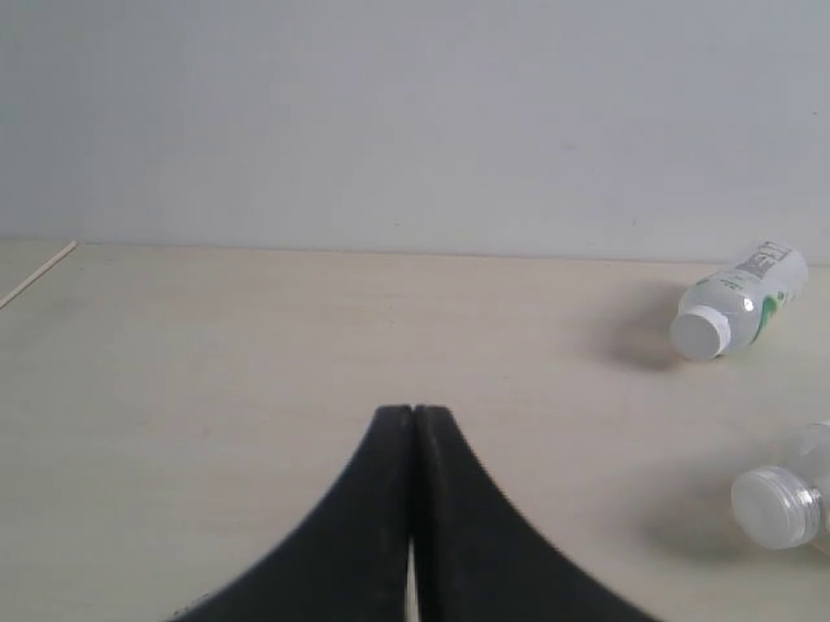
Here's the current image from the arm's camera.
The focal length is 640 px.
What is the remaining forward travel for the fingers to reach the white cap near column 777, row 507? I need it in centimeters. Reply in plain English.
The approach depth from the fingertips to the white cap near column 777, row 507 is about 16.5 centimeters.
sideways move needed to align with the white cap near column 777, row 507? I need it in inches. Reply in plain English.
For the fingers to line up with the white cap near column 777, row 507, the hand should shift 7.2 inches to the right.
